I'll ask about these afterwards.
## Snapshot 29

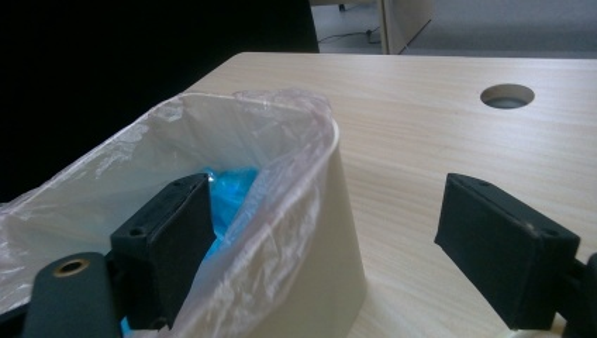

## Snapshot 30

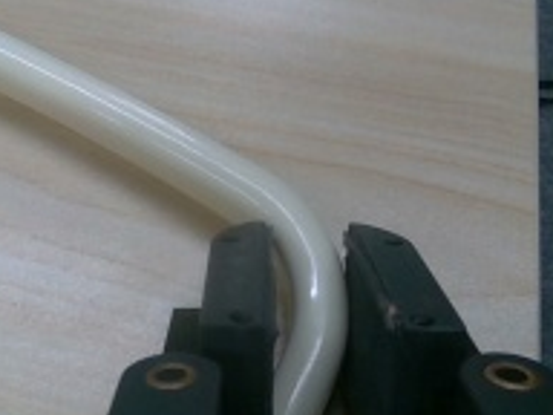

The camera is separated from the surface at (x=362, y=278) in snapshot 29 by 212 mm.
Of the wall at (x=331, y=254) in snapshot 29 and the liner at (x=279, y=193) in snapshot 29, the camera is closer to the liner.
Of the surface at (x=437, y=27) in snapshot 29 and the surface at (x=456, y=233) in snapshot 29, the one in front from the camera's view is the surface at (x=456, y=233) in snapshot 29.
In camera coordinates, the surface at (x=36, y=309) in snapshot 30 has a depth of 114 mm.
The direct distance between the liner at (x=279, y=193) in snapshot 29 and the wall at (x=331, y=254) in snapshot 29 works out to 59 mm.
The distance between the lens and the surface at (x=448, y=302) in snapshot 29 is 206 mm.
